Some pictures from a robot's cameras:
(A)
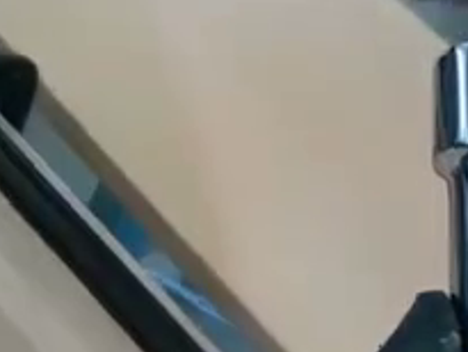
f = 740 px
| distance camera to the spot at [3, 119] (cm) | 57 |
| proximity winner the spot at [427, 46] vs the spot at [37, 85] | spot at [37, 85] |
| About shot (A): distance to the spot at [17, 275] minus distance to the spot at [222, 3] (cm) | -41 |
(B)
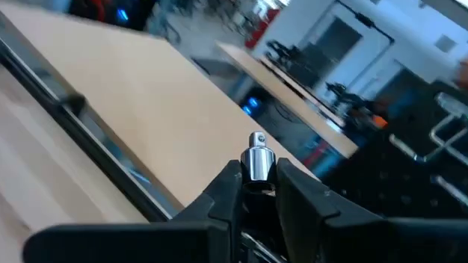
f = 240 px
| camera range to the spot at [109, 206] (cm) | 41 |
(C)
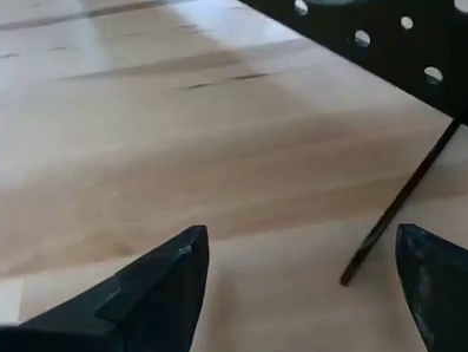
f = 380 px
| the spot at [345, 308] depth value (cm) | 11 |
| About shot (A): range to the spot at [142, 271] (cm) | 52 |
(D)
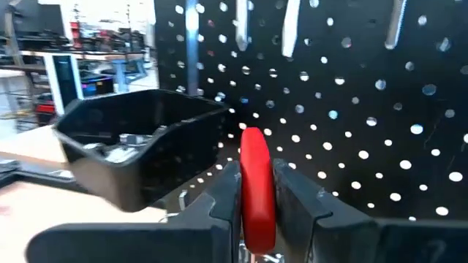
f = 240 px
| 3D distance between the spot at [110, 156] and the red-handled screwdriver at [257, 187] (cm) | 12 |
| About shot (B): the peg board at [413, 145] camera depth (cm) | 21 |
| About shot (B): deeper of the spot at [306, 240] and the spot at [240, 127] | spot at [240, 127] |
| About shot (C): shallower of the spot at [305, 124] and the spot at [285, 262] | spot at [285, 262] |
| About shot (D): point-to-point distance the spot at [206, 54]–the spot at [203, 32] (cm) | 2 |
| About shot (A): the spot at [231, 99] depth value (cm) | 75 |
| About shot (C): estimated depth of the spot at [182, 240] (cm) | 9 |
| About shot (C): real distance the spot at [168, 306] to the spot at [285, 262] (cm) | 6 |
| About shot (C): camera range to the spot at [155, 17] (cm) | 19 |
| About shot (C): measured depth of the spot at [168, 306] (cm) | 7 |
